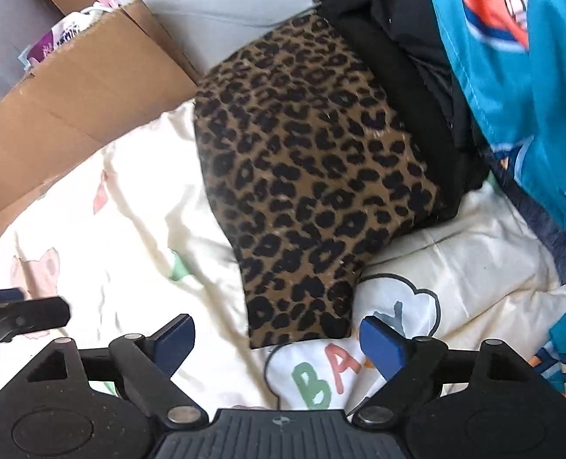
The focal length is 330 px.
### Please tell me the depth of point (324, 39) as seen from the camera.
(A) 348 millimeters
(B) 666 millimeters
A

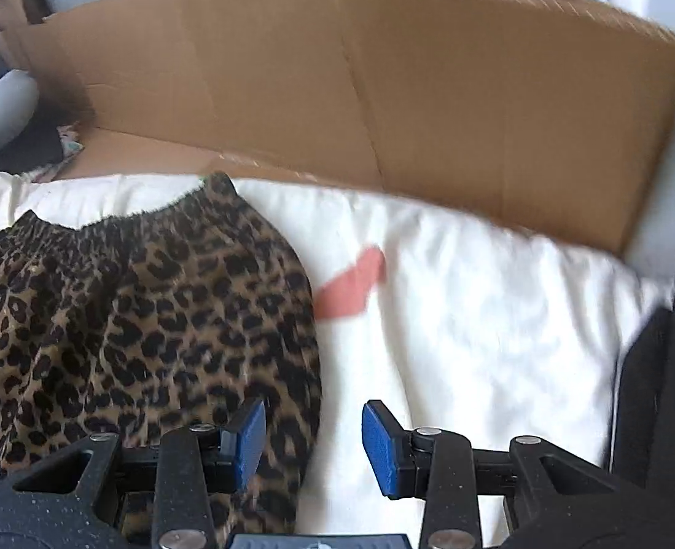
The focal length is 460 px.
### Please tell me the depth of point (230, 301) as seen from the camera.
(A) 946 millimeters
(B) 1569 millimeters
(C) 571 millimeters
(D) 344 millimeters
D

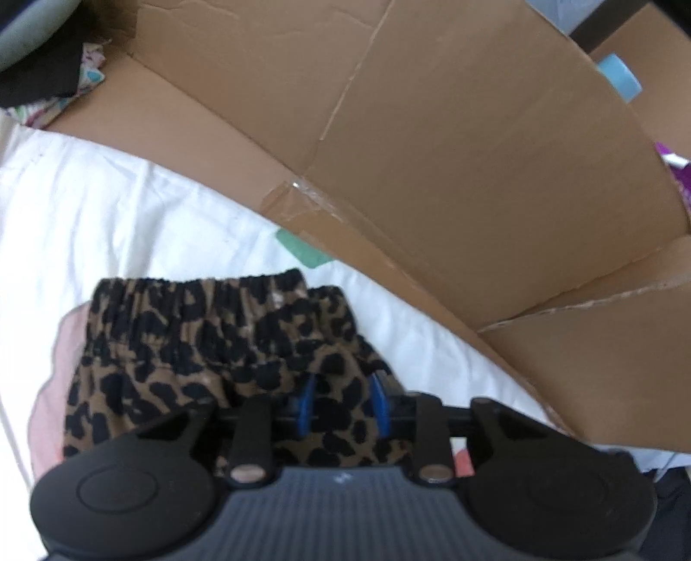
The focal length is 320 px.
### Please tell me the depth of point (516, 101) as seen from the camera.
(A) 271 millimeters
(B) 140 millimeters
B

